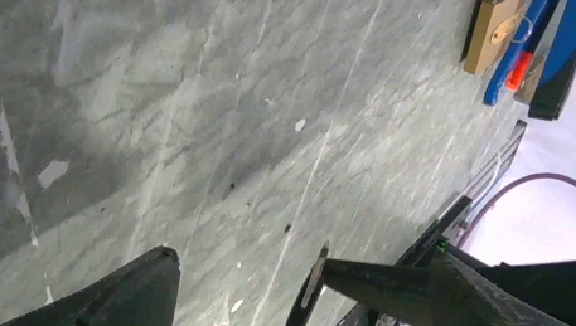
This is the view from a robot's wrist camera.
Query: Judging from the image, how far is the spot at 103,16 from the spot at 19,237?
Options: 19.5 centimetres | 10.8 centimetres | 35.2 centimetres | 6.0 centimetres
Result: 6.0 centimetres
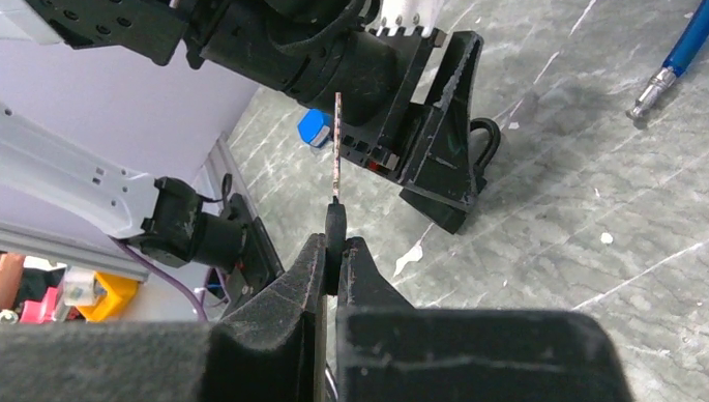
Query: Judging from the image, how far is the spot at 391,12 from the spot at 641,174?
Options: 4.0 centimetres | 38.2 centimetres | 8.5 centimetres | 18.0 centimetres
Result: 18.0 centimetres
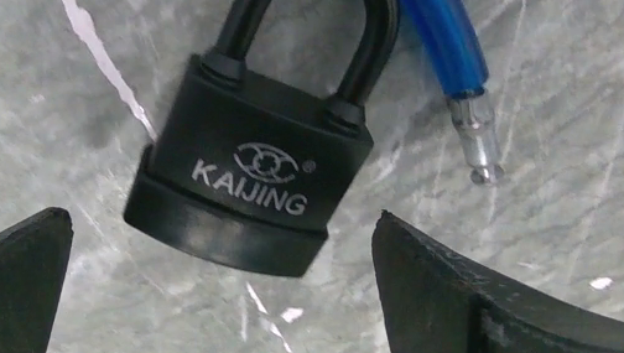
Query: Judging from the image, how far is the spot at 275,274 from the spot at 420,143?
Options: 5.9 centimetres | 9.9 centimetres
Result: 5.9 centimetres
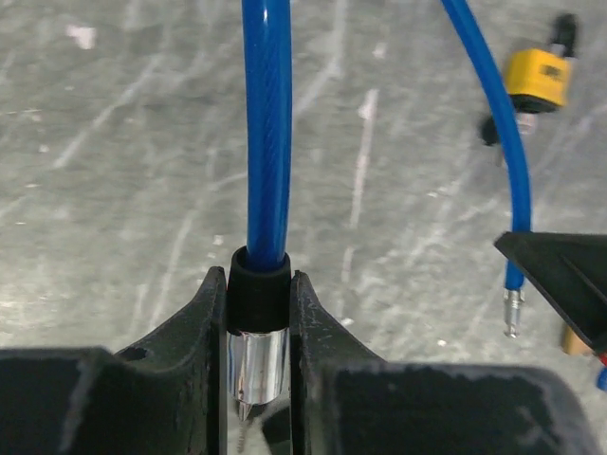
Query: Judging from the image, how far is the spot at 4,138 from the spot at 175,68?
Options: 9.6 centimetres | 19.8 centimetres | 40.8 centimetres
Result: 9.6 centimetres
